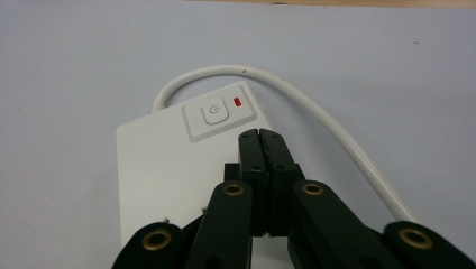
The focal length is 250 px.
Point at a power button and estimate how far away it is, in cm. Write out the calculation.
Position in the image: (213, 108)
Endpoints: (205, 114), (226, 107)
Apparent size = √((226 − 205)² + (114 − 107)²) = 22 px
True size ≈ 1.2 cm
Distance from the camera = focal length × true size ÷ apparent size = 250 × 1.2 ÷ 22 = 13.6 cm
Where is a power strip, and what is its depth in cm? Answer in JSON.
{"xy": [177, 144], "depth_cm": 13.1}
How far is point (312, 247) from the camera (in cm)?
6.2
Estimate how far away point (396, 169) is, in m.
0.129
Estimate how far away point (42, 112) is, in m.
0.203
